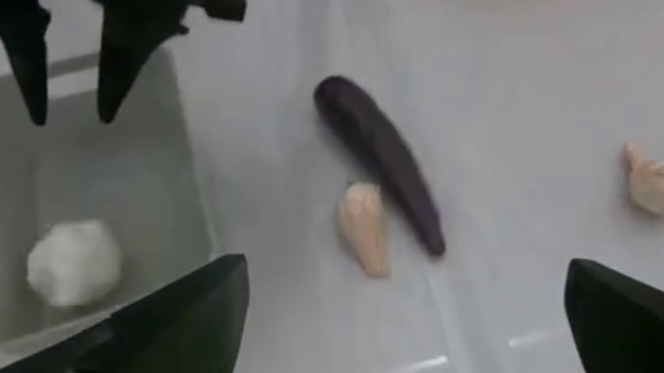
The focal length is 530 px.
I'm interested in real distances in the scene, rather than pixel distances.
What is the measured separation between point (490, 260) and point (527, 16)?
0.844 feet

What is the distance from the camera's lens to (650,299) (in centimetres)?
8.2

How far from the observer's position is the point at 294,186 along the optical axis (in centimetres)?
41.1

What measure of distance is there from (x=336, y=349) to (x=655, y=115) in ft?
1.067

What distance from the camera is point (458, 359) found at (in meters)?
0.337

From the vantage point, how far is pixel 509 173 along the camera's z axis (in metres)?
0.404

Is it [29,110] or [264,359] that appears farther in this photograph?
[264,359]

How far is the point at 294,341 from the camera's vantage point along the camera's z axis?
0.350 meters

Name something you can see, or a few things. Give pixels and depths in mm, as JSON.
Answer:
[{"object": "long eggplant", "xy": [380, 159], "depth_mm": 384}]

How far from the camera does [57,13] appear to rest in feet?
1.732

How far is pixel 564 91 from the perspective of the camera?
44.1 cm

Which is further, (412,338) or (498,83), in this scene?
(498,83)

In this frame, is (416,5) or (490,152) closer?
(490,152)

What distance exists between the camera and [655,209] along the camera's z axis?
360 mm

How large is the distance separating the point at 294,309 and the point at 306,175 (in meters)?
0.108

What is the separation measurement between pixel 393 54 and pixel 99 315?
1.046 feet

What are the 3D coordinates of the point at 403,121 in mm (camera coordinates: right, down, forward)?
(60, -54, 436)

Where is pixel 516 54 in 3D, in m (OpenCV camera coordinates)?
(0.168, -0.120, 0.466)
